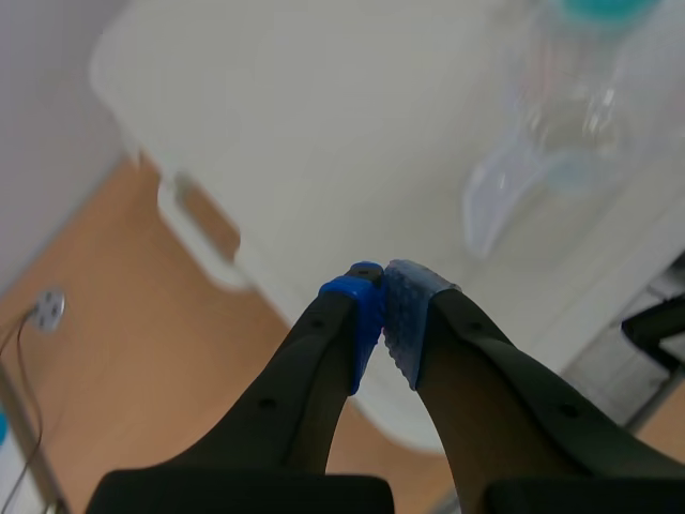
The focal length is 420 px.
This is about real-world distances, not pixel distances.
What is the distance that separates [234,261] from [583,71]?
0.941ft

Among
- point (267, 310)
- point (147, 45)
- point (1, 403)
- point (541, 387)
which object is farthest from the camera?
point (1, 403)

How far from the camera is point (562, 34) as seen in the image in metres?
0.294

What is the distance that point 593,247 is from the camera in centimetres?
25.5

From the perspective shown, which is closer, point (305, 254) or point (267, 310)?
point (305, 254)

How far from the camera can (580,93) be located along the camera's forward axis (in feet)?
0.922

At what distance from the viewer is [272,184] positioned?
0.340m

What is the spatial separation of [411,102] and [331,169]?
8.0 cm

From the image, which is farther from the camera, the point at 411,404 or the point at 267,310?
the point at 267,310

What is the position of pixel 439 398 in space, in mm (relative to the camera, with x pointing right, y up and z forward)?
(22, -31, 98)

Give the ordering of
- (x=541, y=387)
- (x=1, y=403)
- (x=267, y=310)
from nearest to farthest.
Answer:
(x=541, y=387) < (x=267, y=310) < (x=1, y=403)

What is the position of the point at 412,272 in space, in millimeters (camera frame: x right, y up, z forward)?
(18, -2, 117)

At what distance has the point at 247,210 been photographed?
0.340m

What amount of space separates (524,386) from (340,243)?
0.797 feet

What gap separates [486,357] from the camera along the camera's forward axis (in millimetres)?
78

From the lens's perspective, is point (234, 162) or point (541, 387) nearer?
point (541, 387)

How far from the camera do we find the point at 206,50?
0.402 m

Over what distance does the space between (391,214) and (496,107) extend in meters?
0.107

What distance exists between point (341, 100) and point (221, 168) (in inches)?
4.62

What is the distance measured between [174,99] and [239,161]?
0.358ft

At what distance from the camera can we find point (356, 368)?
0.112 m

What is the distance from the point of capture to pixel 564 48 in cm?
29.2

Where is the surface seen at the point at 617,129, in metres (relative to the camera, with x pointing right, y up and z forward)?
(0.174, 0.088, 0.268)
